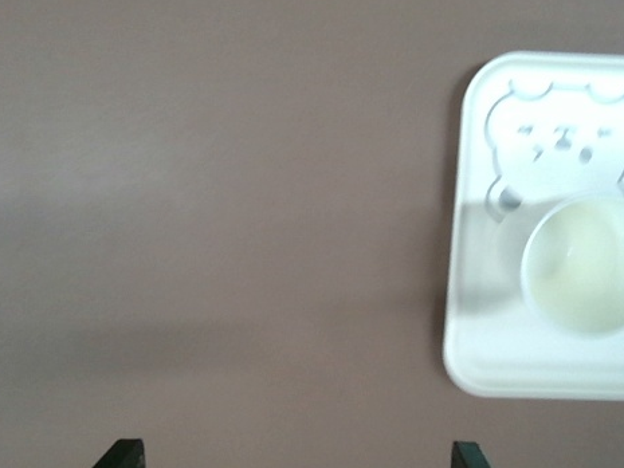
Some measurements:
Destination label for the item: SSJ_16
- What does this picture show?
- A white tray with a cartoon animal face holds a round, pale cup on a plain brownish surface, with two dark gripper tips at the bottom edge.
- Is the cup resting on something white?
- Yes, it is.
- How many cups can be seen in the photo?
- There is one cup.
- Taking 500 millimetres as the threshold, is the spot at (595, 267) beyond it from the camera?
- Nope
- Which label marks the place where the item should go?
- The item should go to SSJ_16.
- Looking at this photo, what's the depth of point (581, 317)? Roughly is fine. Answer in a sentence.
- Along the camera's viewing axis, point (581, 317) is 312 millimetres out.
